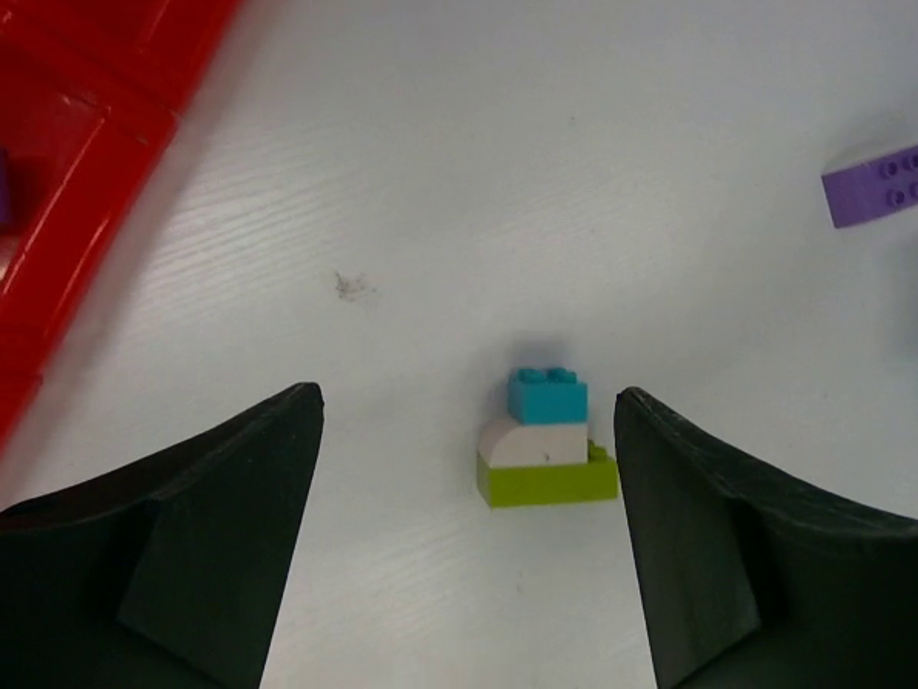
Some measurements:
Pretend the robot grabs the red tray at 111,34 and brings it to the purple lego at 894,182. Does the gripper carry it left or right in the frame?
Options: right | left
right
Would carrying the red tray at 111,34 to the purple lego at 894,182 move it farther from the camera or closer to the camera?
Options: closer | farther
farther
Toward the red tray at 111,34, does the purple lego at 894,182 need to move up or down in the image?
Options: down | up
up
